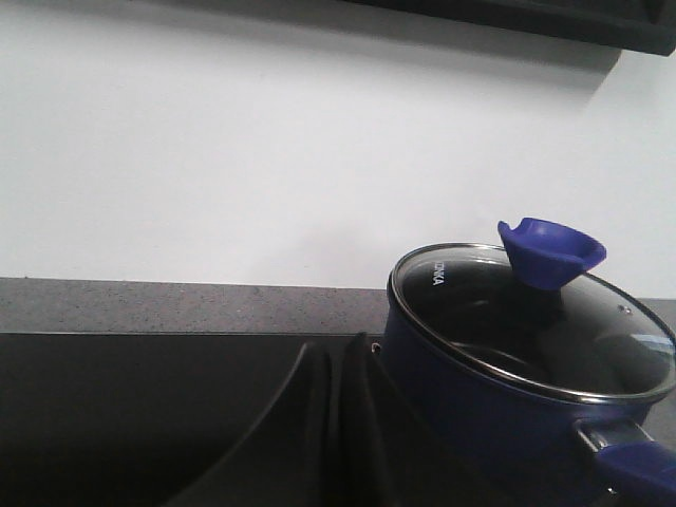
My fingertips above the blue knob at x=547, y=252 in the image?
no
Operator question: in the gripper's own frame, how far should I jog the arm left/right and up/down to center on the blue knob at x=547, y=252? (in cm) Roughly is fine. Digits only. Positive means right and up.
12, -4
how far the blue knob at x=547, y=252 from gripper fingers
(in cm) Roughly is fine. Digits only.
20
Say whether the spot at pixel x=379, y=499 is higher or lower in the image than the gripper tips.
lower
